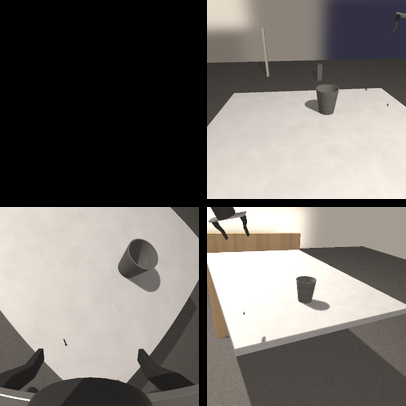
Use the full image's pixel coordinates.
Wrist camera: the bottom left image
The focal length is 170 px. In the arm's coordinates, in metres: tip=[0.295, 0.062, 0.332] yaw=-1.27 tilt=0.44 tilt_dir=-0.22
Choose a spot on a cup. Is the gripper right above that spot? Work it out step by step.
Cup: at (140, 256)
Spot straight below the gripper: (65, 343)
Error right in the picture ≈ 0.201 m
Error up in the picture ≈ 0.238 m
Picture right, in the arm's axes = (cos(yaw), sin(yaw)) = (cos(-1.27), sin(-1.27)) = (0.296, -0.955)
Picture up, in the arm's axes = (-sin(yaw), cos(yaw)) = (0.955, 0.296)
Move = error right * picture right + error up * picture up = 0.201 * (0.296, -0.955) + 0.238 * (0.955, 0.296) = (0.287, -0.122) m
Goal = tip + move = (0.295, 0.062) + (0.287, -0.122) = (0.582, -0.060) m
Distance to move = sqrt(0.287^2 + (-0.122)^2) = 0.312 m
Lined up (within 0.02 m)? 0.312 >= 0.02, so no
